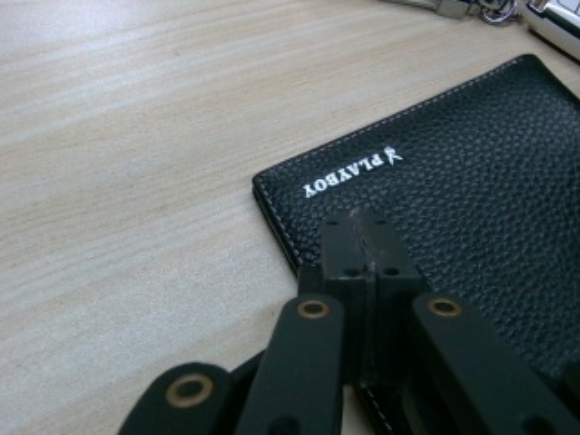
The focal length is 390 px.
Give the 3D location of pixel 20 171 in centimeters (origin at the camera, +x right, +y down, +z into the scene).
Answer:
(-8.2, -1.4, 12.7)

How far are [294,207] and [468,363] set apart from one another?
0.07 m

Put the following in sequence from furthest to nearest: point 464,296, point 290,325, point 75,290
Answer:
point 75,290, point 464,296, point 290,325

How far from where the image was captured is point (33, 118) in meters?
0.14

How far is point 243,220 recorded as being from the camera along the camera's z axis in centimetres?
12.8

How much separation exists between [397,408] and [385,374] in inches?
0.60

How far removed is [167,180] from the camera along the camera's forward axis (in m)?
0.13

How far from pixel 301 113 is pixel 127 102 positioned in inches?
2.41

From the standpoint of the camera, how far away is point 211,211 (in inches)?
5.04

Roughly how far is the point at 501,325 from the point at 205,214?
3.53 inches

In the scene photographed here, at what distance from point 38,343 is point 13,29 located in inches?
4.49

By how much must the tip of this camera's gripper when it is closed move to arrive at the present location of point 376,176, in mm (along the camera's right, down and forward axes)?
(7, -20, 4)

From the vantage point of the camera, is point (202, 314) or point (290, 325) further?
point (202, 314)

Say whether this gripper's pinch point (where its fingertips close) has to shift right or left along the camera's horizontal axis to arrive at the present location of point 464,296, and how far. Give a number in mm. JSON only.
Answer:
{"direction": "right", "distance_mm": 23}

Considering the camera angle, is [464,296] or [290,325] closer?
[290,325]

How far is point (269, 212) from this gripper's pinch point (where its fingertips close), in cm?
2.9

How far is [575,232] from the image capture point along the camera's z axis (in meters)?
0.10

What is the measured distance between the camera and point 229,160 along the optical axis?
0.14 meters

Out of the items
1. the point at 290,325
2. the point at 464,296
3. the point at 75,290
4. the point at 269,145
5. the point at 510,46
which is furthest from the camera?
the point at 510,46

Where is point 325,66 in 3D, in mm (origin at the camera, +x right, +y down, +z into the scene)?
(15, -62, 161)

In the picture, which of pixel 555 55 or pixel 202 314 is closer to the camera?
pixel 202 314

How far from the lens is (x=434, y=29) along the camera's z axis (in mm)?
178

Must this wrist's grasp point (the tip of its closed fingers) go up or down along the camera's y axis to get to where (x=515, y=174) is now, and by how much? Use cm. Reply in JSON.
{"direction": "up", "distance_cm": 2.1}

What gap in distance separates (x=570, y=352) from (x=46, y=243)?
141mm

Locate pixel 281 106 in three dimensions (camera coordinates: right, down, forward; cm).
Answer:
(-0.3, -4.2, 14.9)

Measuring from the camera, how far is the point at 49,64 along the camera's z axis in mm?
145

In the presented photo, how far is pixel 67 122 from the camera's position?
0.445ft
